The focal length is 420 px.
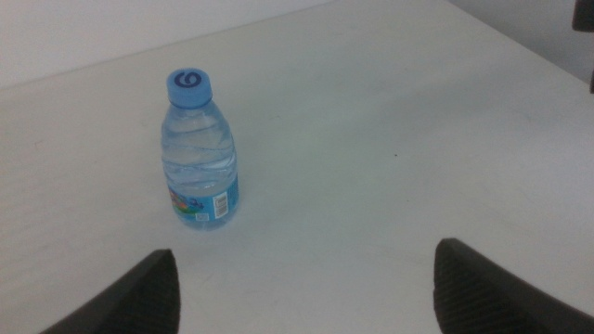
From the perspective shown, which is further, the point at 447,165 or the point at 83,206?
the point at 447,165

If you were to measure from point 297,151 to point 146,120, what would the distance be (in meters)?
0.20

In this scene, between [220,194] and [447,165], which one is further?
[447,165]

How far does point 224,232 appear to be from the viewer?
43.0cm

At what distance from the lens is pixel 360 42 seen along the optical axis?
0.71 m

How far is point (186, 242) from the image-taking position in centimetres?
41.9

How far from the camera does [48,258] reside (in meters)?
0.40

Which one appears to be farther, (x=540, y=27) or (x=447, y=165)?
(x=540, y=27)

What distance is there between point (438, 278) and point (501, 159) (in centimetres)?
45.3

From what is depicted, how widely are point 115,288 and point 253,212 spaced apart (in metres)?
0.36

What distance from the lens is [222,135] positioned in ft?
1.16

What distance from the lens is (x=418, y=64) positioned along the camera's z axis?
2.189 ft

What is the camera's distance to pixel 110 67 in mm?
602

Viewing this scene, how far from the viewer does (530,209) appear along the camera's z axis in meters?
0.46

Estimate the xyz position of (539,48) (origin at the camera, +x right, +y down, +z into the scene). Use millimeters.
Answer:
(436, -213, 758)

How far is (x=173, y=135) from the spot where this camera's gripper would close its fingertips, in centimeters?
25.2

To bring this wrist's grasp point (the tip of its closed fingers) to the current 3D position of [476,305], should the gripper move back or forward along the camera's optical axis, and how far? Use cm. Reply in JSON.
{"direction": "back", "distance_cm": 2.3}

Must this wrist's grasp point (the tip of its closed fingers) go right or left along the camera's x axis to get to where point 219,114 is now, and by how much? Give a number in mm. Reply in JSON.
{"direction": "left", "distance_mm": 69}

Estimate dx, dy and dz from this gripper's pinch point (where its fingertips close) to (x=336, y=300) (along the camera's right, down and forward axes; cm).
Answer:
(3.2, 9.0, 26.2)

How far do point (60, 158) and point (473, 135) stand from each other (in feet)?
1.67

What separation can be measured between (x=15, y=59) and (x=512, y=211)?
615mm

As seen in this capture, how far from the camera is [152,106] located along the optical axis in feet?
1.88

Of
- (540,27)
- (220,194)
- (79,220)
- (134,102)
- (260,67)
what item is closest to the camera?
(220,194)

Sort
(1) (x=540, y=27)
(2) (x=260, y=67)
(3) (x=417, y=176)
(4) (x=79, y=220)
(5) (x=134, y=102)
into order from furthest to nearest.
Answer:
(1) (x=540, y=27) → (2) (x=260, y=67) → (5) (x=134, y=102) → (3) (x=417, y=176) → (4) (x=79, y=220)

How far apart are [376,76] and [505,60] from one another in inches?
8.77

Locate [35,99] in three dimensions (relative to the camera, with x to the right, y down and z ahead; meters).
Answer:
(-0.346, -0.090, 0.560)

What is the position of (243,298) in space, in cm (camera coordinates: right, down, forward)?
(-4.8, 11.8, 37.9)
